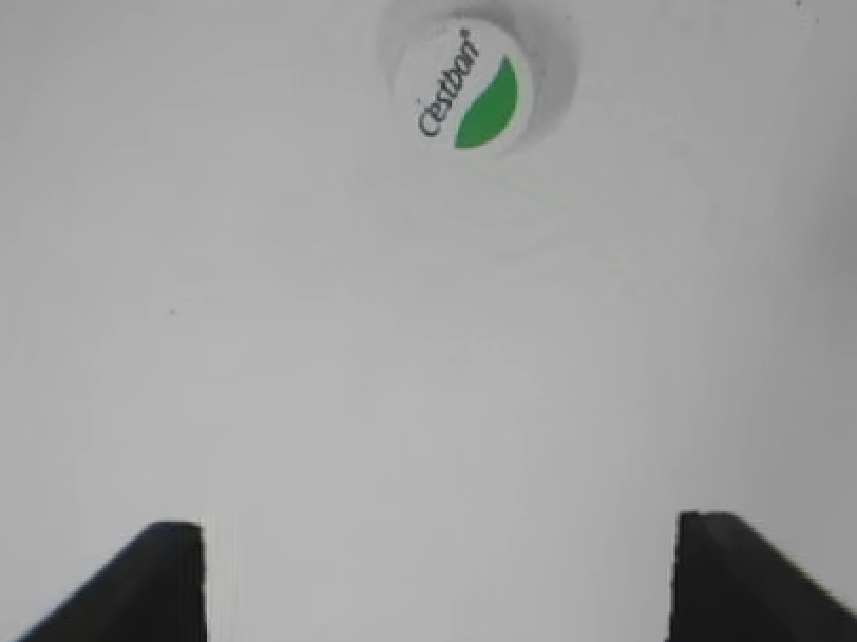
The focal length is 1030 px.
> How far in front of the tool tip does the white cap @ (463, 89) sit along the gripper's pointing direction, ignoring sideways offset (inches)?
The white cap @ (463, 89) is 4.8 in ahead.
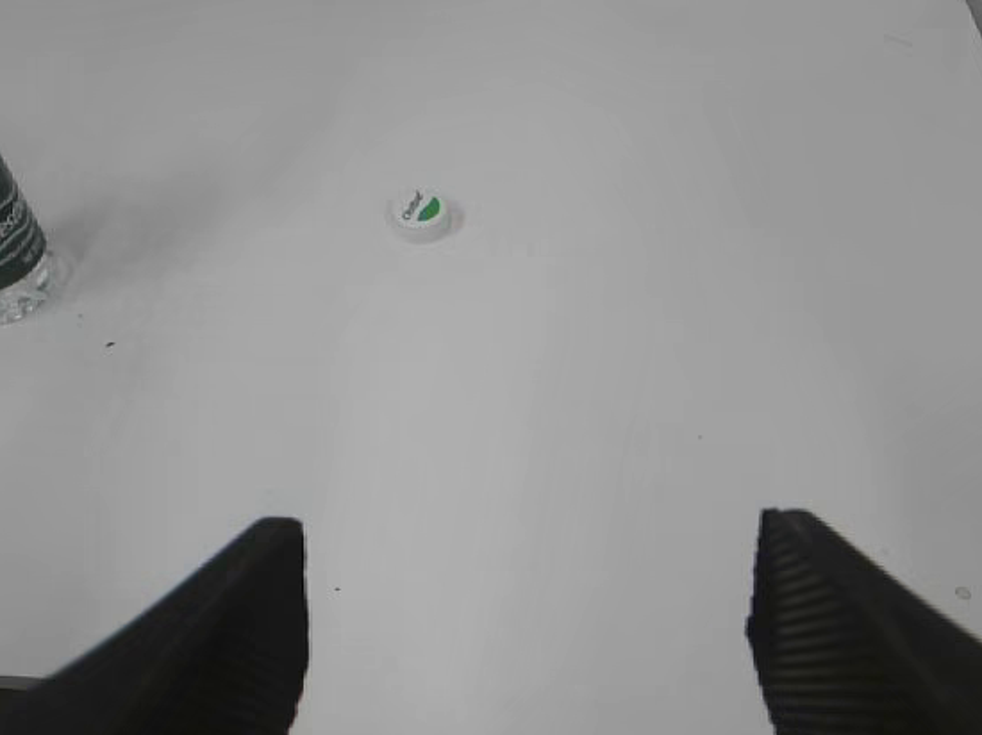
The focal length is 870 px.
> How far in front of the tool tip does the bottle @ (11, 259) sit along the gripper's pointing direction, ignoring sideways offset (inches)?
The bottle @ (11, 259) is 12.2 in ahead.
